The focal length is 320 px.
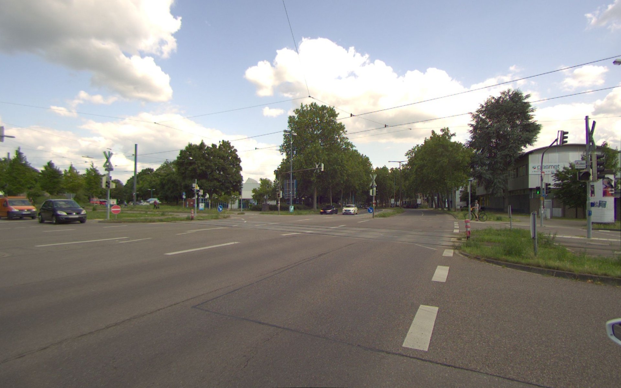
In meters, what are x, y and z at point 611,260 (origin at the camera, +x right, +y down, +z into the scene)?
(6.74, 1.40, 7.20)

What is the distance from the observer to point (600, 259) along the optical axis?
744 cm

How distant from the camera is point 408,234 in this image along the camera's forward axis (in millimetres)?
13843

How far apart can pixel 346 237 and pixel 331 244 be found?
2.28m

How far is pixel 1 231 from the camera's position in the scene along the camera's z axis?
14.5 metres

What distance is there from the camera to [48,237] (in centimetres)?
1161

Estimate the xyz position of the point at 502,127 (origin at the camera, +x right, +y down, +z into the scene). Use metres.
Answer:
(27.16, -9.52, 45.52)

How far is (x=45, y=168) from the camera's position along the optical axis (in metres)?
48.6

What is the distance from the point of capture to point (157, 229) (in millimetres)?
14803

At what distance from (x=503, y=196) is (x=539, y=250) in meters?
46.7

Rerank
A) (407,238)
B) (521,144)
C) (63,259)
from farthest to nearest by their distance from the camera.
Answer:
(521,144)
(407,238)
(63,259)

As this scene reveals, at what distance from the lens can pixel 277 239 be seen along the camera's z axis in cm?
1120

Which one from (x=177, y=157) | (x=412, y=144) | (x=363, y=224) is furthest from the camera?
(x=412, y=144)

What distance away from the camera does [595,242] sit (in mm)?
11923

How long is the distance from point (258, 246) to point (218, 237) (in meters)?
2.99

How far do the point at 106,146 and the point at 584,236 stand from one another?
32.7m

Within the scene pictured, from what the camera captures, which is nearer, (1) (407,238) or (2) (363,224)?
(1) (407,238)

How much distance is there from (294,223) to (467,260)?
44.8ft

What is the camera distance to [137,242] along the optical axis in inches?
403

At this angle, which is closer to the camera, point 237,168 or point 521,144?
point 521,144

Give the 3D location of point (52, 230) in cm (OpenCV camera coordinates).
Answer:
(-1200, 152, 1466)

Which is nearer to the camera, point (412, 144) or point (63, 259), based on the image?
point (63, 259)

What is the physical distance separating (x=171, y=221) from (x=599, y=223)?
28.4 metres
